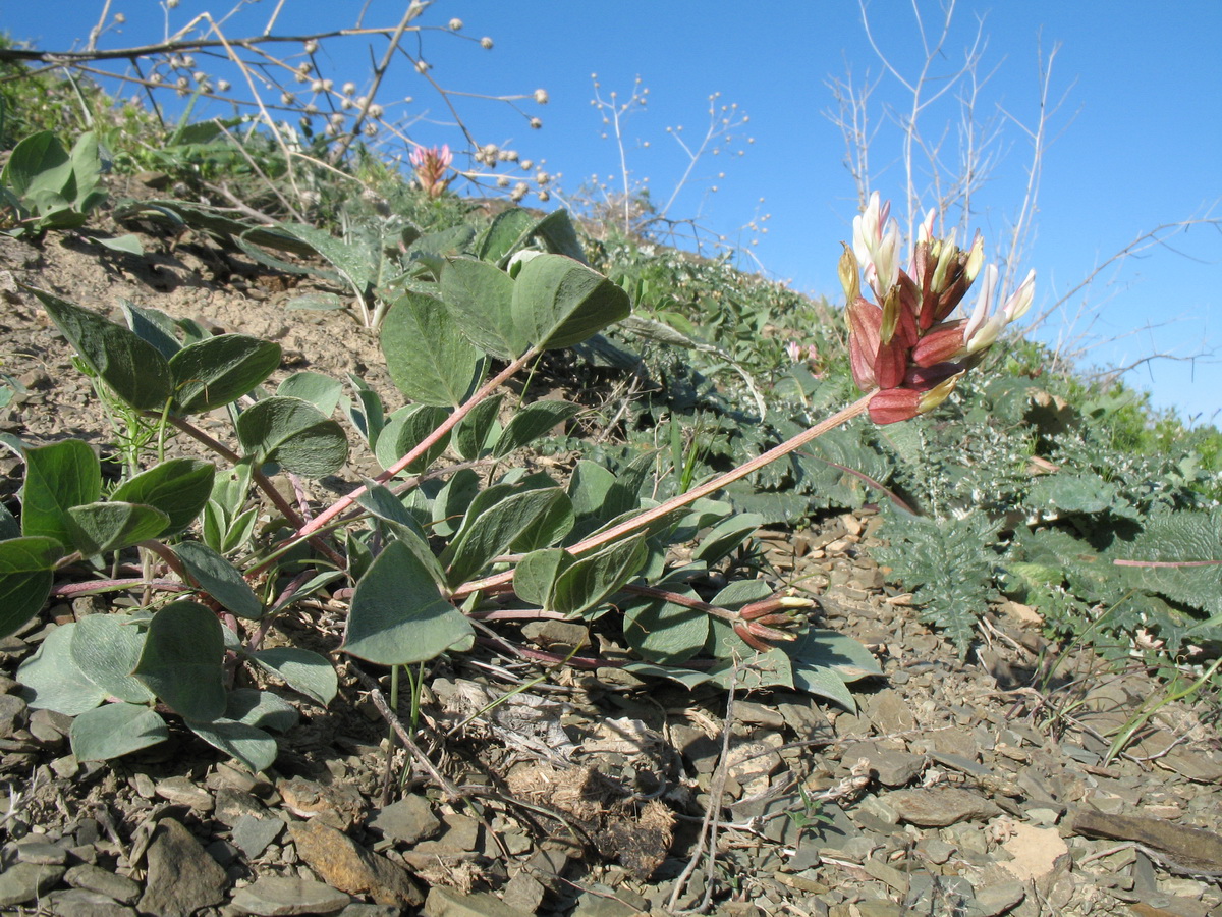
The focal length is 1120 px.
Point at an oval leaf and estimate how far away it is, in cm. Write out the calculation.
Pixel: (114, 354)
Edge pixels: (31, 288), (169, 398)
Size in pixels = √((169 − 31)² + (398 − 288)²) = 176 px
Actual size ≈ 4.8 cm
Distance = focal length × actual size ÷ size in pixels = 1120 × 4.8 ÷ 176 = 30.5 cm
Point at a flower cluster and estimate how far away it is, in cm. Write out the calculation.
Pixel: (918, 314)
Edge pixels: (918, 412), (925, 216)
Size in pixels = √((925 − 918)² + (412 − 216)²) = 196 px
Actual size ≈ 5.2 cm
Distance = focal length × actual size ÷ size in pixels = 1120 × 5.2 ÷ 196 = 29.7 cm
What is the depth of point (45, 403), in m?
0.45
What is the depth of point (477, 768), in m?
0.35
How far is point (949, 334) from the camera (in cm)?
29.1
